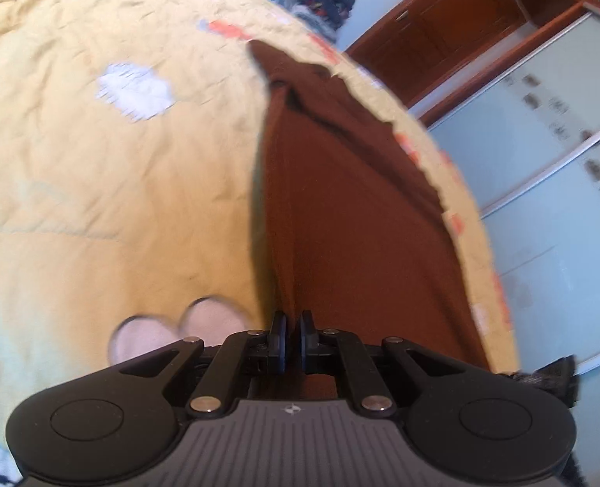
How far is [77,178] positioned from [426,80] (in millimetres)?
3041

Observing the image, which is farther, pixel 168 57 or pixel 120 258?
pixel 168 57

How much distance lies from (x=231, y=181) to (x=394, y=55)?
2.73 meters

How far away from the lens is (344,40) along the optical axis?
6.857 ft

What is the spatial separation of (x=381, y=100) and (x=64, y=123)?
0.74 metres

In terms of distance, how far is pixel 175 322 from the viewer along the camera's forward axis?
140mm

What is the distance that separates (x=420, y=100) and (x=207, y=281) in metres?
3.08

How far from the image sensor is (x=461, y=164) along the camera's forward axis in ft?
4.35

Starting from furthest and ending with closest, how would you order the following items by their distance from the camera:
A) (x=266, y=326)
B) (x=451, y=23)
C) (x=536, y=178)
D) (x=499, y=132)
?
(x=451, y=23) > (x=499, y=132) > (x=536, y=178) > (x=266, y=326)

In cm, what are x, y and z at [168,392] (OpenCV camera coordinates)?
(-3.3, 3.8, 6.2)

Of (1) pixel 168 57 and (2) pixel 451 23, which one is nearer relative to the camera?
(1) pixel 168 57

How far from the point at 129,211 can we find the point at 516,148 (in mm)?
1515

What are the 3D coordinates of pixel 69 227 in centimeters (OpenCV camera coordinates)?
(-12.2, -0.9, 11.9)

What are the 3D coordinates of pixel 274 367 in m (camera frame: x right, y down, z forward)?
(-0.009, 0.044, 0.097)

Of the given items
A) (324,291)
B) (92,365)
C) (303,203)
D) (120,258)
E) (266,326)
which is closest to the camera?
(92,365)

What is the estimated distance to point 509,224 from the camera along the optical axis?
3.240 feet

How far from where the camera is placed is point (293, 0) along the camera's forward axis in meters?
1.49

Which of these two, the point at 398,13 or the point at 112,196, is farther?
the point at 398,13

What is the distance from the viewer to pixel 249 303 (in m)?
0.18

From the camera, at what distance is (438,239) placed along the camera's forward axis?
16.65 inches

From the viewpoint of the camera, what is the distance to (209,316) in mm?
155

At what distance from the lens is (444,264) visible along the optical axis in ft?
1.28

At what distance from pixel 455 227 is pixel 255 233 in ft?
1.77
